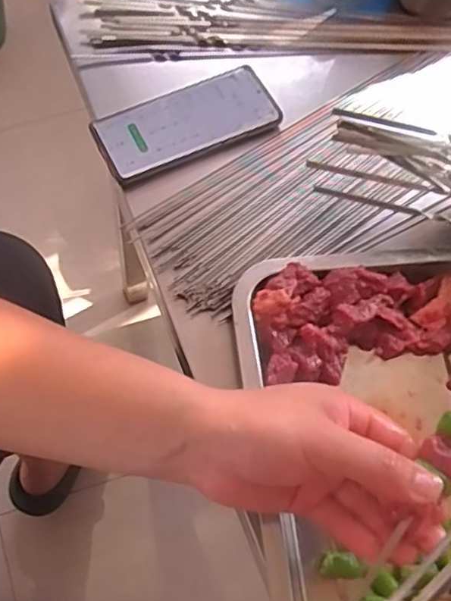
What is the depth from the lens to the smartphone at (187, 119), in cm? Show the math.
Edge pixels: (103, 159), (271, 95)
Real size across the view ~ 16.5 cm
Size in pixels = sqrt((271 - 103)**2 + (159 - 95)**2) = 180 px
Focal length ~ 600 px
Depth = focal length * real size / size in pixels = 600 * 16.5 / 180 = 55.0 cm
